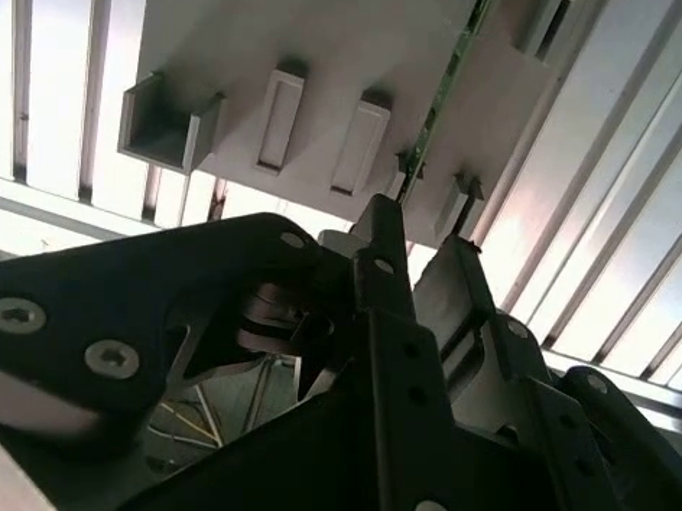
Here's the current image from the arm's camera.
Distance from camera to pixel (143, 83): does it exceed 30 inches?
no
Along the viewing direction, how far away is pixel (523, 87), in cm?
29.9 centimeters
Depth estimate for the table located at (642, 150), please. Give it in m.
0.315 meters
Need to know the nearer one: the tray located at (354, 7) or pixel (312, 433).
pixel (312, 433)
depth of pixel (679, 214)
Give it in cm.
33.1 centimeters
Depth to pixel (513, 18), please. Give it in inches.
11.1 inches
